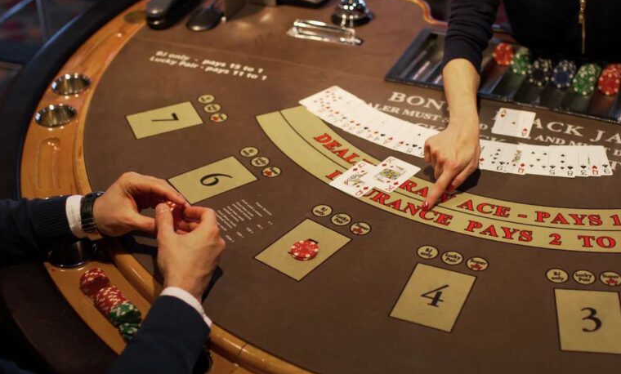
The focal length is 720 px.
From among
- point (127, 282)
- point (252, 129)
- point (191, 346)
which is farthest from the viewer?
point (252, 129)

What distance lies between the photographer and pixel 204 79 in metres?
2.03

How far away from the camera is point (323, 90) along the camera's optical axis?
1975 millimetres

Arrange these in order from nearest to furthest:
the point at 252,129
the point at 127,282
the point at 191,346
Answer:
the point at 191,346 < the point at 127,282 < the point at 252,129

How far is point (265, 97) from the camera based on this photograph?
1.94 meters

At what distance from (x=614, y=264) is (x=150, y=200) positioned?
2.98 feet

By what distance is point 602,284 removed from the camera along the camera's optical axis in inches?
51.8

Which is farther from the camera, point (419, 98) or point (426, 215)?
point (419, 98)

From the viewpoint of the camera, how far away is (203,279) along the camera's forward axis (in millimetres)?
1277

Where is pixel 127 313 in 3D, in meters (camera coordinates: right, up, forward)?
(-0.32, -0.22, 1.27)

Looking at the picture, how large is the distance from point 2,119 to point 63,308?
71 cm

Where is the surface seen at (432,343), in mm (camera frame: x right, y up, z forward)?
(201, -257, 1189)

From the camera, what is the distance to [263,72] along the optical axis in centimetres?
207

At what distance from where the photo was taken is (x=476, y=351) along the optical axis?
1.18 m

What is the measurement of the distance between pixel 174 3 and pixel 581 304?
1.60 meters

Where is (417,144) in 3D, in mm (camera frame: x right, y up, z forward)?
(259, 102, 1744)

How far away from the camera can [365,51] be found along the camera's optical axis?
218cm

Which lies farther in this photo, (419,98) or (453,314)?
(419,98)

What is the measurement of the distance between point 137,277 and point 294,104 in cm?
73

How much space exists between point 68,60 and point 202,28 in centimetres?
43

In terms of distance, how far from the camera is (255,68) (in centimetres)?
209

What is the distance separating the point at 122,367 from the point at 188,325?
12 cm

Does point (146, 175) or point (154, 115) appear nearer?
point (146, 175)
